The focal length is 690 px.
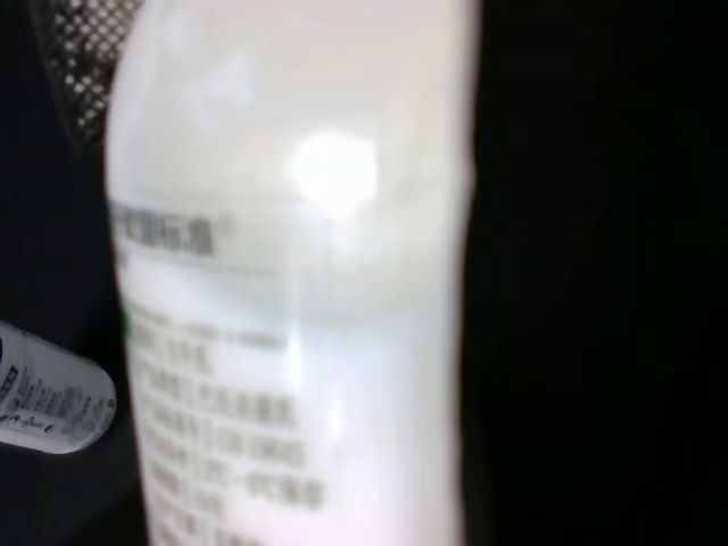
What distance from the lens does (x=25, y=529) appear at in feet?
1.201

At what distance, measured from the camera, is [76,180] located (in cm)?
43.8

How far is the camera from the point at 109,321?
40.0 centimetres

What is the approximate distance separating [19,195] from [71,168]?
0.117 feet

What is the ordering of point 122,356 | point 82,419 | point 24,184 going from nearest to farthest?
1. point 82,419
2. point 122,356
3. point 24,184

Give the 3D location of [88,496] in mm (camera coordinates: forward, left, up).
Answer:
(368, 145, -120)

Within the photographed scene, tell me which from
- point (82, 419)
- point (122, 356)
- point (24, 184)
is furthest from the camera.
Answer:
point (24, 184)

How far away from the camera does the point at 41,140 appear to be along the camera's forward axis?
1.483 feet

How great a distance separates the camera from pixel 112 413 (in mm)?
363

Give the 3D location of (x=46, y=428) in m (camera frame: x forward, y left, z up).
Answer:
(0.317, 0.144, -0.072)

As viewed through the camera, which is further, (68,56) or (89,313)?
(68,56)

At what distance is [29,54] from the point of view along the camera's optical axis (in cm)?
48.0

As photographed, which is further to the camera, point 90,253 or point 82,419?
point 90,253

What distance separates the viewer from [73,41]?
0.462 metres

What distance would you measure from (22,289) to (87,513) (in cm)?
14.0

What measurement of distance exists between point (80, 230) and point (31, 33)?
0.541 ft

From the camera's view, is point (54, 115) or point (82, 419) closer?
point (82, 419)

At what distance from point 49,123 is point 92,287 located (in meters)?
0.124

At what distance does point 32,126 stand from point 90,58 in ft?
0.192

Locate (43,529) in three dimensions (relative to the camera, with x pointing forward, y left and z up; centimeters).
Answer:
(36.5, 16.7, -13.6)

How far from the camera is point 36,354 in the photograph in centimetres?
30.1

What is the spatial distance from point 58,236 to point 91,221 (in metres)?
0.022

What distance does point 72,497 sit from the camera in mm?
369
